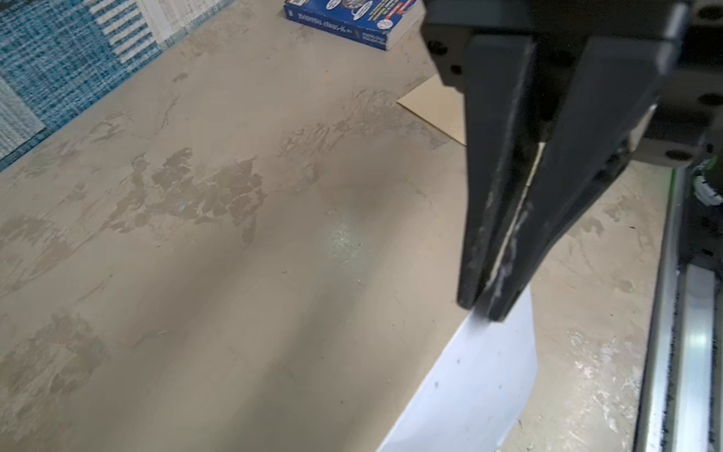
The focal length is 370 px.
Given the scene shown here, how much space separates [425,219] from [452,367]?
276 millimetres

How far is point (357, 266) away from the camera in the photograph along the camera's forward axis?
0.356 m

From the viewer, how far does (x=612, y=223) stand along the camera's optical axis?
1.218ft

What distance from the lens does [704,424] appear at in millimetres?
268

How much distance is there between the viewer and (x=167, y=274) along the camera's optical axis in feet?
1.182

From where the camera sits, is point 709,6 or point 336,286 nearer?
point 709,6

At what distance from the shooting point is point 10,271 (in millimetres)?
372

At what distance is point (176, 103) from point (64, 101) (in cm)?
16.6

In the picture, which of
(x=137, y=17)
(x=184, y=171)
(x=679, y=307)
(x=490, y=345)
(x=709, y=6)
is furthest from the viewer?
(x=137, y=17)

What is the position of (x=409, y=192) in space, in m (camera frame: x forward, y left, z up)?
(0.405, -0.052, 0.034)

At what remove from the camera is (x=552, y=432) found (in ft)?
0.879

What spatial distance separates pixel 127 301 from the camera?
0.346m

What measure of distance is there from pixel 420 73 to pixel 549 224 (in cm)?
47.0

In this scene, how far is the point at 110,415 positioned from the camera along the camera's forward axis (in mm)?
289

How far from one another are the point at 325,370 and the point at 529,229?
9.38 inches

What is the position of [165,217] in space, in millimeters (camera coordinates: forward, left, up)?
(402, 214, 7)

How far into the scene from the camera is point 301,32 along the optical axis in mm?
605

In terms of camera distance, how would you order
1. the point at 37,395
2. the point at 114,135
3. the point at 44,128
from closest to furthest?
the point at 37,395 < the point at 114,135 < the point at 44,128

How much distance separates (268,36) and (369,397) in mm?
542

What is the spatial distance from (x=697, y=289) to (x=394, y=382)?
11.37 inches

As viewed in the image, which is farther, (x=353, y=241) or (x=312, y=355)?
(x=353, y=241)

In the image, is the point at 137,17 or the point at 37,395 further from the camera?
the point at 137,17

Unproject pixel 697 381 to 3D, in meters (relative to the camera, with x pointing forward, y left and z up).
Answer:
(0.284, -0.269, -0.117)
